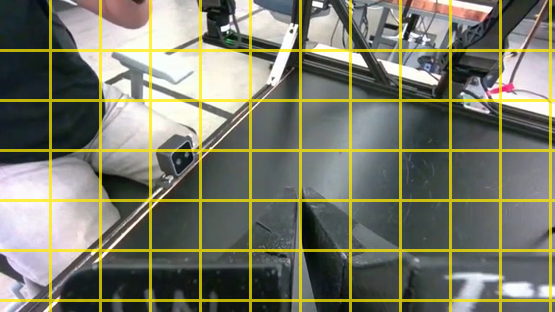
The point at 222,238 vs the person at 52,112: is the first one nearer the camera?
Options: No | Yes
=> Yes
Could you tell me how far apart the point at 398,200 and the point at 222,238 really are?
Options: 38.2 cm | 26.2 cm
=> 26.2 cm
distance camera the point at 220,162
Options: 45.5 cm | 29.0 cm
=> 45.5 cm
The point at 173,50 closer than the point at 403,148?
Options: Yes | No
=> No
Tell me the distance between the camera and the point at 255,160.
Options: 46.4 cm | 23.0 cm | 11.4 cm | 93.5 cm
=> 46.4 cm
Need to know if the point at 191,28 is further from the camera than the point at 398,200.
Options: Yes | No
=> Yes
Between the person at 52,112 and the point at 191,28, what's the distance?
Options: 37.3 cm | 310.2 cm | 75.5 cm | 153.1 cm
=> 310.2 cm
